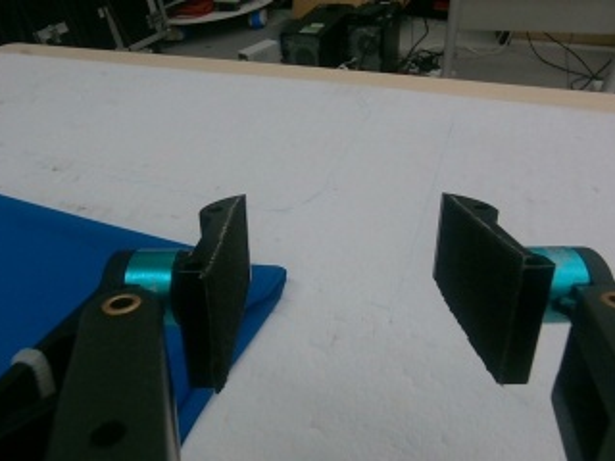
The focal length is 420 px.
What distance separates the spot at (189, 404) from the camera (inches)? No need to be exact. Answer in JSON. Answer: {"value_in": 7}
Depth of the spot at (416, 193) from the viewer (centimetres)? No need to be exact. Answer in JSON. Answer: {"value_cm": 28}
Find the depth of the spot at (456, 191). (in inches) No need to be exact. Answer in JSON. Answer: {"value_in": 11}
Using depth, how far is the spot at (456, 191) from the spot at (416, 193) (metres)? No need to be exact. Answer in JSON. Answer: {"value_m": 0.03}
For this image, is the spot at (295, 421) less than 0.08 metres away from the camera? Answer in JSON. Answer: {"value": false}
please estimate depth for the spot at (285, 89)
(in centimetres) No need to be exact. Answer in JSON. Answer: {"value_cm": 42}
